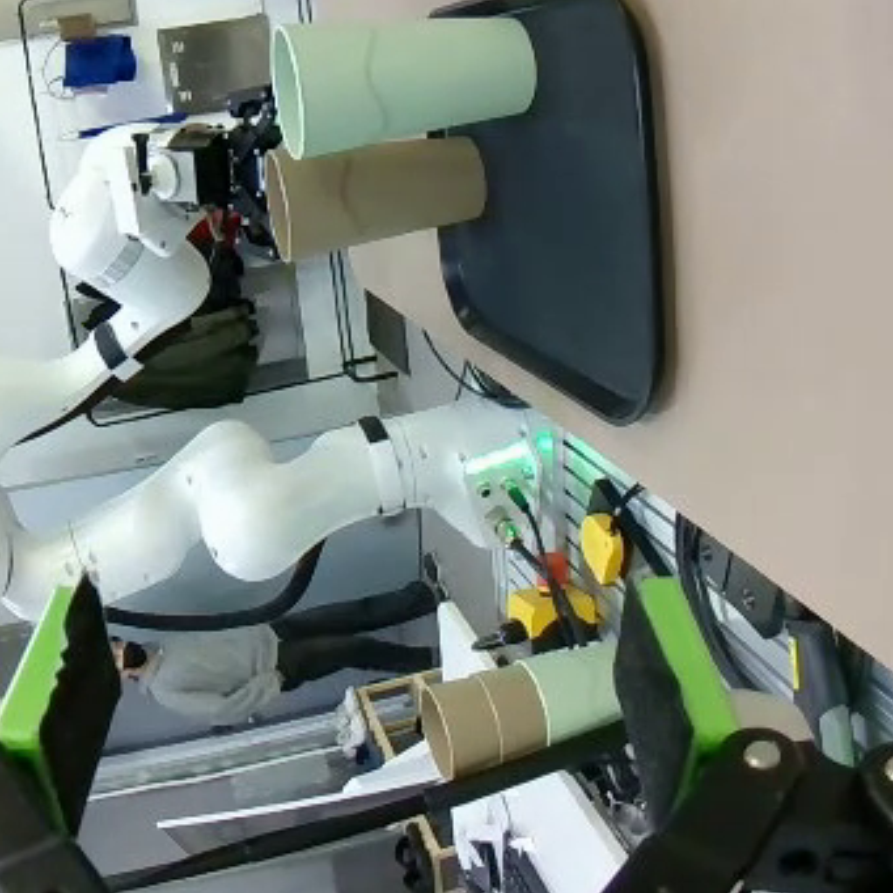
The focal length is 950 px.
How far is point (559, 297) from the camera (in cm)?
61.9
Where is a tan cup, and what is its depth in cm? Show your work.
Pixel: (412, 184)
Edge pixels: (272, 205), (486, 188)
Span in pixels = √((486 − 272)² + (205 − 188)²) = 215 px
Actual span ≈ 16.4 cm
Depth = focal length × actual span / span in pixels = 950 × 16.4 / 215 = 72.5 cm
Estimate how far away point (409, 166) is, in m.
0.682
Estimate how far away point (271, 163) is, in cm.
70.0
